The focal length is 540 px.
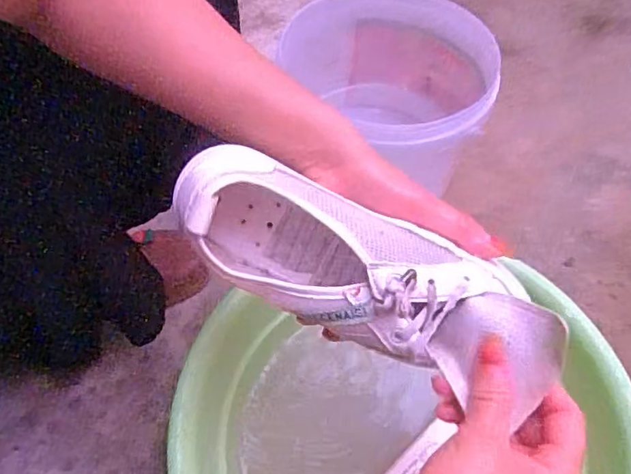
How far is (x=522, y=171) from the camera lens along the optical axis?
30.28 inches

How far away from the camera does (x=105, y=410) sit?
572mm

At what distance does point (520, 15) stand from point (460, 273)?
2.898ft

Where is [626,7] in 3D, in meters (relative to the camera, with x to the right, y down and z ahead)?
(0.579, -0.427, 1.004)

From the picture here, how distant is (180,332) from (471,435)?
42.3cm

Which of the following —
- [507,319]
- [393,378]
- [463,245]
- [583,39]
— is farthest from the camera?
[583,39]

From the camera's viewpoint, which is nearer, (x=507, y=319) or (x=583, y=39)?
(x=507, y=319)

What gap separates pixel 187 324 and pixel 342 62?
0.40 metres

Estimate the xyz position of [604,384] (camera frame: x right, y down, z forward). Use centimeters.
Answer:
(24.0, 12.3, 44.8)

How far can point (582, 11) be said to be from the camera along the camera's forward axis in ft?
3.29

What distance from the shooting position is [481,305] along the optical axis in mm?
295

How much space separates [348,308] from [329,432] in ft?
0.95

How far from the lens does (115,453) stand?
1.814 feet

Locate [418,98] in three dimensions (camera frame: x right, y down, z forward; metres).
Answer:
(0.138, -0.185, 0.722)

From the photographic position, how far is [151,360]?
59.9cm

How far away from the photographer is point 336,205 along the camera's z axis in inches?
11.48

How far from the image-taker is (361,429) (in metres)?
0.54

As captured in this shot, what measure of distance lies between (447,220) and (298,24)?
48.3 cm

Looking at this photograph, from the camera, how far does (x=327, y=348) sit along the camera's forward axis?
0.56m

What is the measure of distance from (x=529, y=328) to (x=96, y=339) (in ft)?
1.50

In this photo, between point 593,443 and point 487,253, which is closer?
point 487,253

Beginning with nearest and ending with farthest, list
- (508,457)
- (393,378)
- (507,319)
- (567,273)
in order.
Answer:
(508,457), (507,319), (393,378), (567,273)

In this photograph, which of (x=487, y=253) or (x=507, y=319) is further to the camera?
(x=487, y=253)
